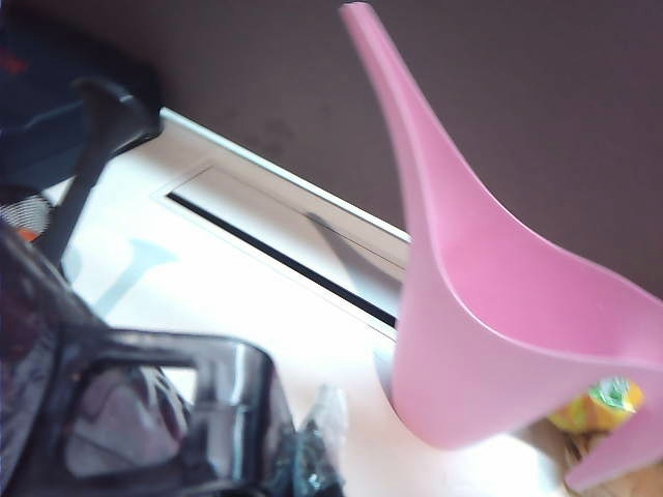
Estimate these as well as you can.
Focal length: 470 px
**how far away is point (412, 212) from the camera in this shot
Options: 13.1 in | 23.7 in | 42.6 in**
13.1 in

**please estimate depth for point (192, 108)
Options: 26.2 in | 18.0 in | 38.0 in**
26.2 in

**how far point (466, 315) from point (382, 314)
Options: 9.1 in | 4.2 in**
9.1 in

